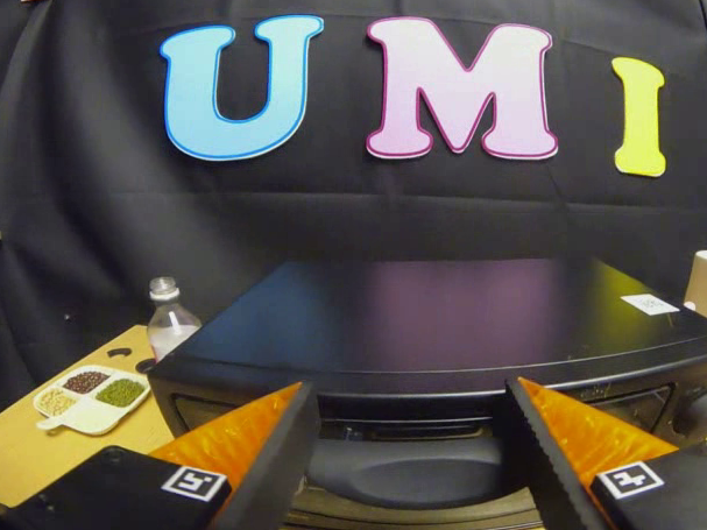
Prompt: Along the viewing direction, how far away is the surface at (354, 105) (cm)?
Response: 59.1 cm, roughly.

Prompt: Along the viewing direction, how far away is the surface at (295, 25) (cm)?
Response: 54.8 cm, roughly.

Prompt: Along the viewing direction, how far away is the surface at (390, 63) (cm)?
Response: 56.8 cm, roughly.

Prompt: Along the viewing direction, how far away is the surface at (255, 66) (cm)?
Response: 57.1 cm, roughly.

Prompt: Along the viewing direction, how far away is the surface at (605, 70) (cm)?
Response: 55.2 cm, roughly.

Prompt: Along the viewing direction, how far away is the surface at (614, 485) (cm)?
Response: 5.7 cm, roughly.

